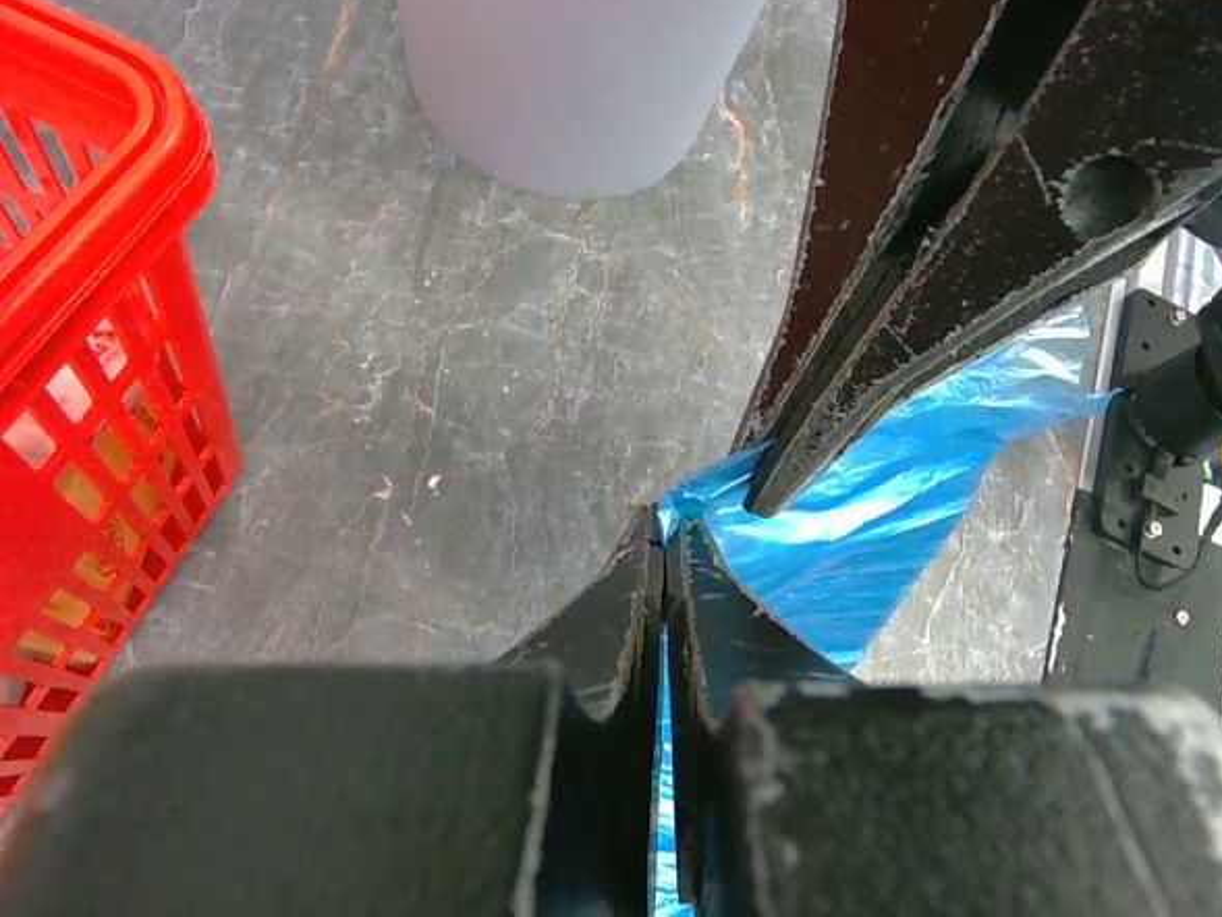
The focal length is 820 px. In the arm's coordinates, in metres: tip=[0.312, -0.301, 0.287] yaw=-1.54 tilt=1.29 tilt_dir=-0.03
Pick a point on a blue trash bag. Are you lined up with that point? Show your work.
Blue trash bag: pixel (832, 563)
Going straight down, the gripper lands at: (562, 687)
Offset right in the image ≈ 0.038 m
Offset up in the image ≈ -0.001 m
Image right, in the arm's axes = (cos(yaw), sin(yaw)) = (cos(-1.54), sin(-1.54)) = (0.031, -1.000)
Image up, in the arm's axes = (-sin(yaw), cos(yaw)) = (1.000, 0.031)
Move = offset right · image right + offset up · image up = 0.038 · (0.031, -1.000) + (-0.001) · (1.000, 0.031) = (0.000, -0.038) m
New position = tip + move = (0.312, -0.301) + (0.000, -0.038) = (0.312, -0.339) m
Distance to move = √(0.000² + (-0.038)²) = 0.038 m
Lined up (within 0.02 m)? 0.038 ≥ 0.02, so no
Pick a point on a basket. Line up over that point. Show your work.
Basket: pixel (117, 434)
Going straight down, the gripper lands at: (562, 687)
Offset right in the image ≈ -0.153 m
Offset up in the image ≈ 0.059 m
Image right, in the arm's axes = (cos(yaw), sin(yaw)) = (cos(-1.54), sin(-1.54)) = (0.031, -1.000)
Image up, in the arm's axes = (-sin(yaw), cos(yaw)) = (1.000, 0.031)
Move = offset right · image right + offset up · image up = -0.153 · (0.031, -1.000) + 0.059 · (1.000, 0.031) = (0.054, 0.155) m
New position = tip + move = (0.312, -0.301) + (0.054, 0.155) = (0.366, -0.146) m
Distance to move = √(0.054² + 0.155²) = 0.164 m
Lined up to begin with (within 0.02 m)? 0.164 ≥ 0.02, so no
